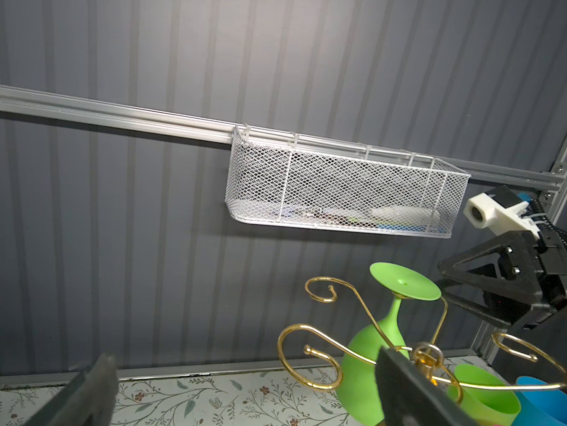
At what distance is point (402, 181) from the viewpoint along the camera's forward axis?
1.549ft

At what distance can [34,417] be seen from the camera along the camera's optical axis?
6.0 centimetres

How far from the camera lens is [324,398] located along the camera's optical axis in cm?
59.5

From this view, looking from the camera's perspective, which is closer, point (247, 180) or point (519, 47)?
point (247, 180)

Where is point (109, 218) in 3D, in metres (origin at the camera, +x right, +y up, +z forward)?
(-0.301, -0.009, 0.452)

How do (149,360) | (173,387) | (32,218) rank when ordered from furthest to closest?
(149,360)
(173,387)
(32,218)

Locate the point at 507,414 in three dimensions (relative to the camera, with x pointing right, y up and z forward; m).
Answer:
(0.331, -0.280, 0.480)

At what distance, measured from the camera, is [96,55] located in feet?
1.231

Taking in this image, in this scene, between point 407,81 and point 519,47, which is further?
point 519,47

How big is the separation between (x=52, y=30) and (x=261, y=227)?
435 mm

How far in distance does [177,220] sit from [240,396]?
1.118 ft

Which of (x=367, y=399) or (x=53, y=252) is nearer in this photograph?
(x=367, y=399)

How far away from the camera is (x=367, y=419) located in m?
0.367

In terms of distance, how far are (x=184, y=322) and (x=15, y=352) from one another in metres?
0.310

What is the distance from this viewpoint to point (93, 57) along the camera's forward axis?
1.228 ft

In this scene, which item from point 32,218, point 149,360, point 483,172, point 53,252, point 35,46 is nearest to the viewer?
point 35,46

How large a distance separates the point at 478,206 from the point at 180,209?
43.7 cm

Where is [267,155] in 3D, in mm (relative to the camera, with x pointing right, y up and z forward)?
(-24, 72, 378)

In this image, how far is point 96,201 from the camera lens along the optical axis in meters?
0.437

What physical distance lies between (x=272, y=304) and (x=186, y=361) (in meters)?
0.222

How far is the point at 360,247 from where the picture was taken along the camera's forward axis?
2.133 feet

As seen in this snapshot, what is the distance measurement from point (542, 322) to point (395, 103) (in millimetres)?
381

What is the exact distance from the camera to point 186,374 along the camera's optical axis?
56.3 centimetres
